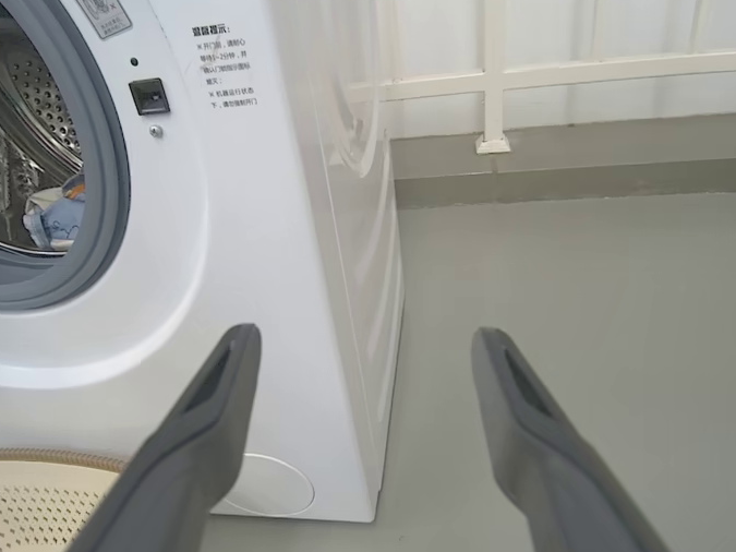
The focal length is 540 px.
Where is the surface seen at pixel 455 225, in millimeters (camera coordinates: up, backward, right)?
(102, -1077, 176)

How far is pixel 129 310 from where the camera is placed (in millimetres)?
428

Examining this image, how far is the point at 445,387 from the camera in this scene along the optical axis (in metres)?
0.70

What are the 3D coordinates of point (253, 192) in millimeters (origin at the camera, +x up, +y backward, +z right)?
(54, -338, -73)

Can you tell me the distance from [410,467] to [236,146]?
0.43 meters

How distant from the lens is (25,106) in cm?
65.5

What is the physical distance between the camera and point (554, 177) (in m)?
1.09

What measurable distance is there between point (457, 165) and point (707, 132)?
527 millimetres

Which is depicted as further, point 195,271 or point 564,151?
point 564,151

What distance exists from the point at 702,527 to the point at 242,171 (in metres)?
0.53

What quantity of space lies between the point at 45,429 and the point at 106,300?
0.589 ft

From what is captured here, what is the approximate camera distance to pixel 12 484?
52.8 cm

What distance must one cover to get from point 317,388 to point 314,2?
287 millimetres

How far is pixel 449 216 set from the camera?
43.84 inches

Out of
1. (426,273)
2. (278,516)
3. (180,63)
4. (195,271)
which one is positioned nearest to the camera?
(180,63)

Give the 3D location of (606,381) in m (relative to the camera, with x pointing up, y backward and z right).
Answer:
(-0.132, -0.681, 0.299)

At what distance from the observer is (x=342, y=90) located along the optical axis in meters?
0.42

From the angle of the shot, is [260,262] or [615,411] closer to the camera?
[260,262]

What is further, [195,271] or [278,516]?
[278,516]

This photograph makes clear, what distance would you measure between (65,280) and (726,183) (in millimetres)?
1158

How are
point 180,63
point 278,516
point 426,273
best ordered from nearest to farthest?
point 180,63 → point 278,516 → point 426,273

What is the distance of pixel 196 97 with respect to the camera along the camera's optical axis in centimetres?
30.7

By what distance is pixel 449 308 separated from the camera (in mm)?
846
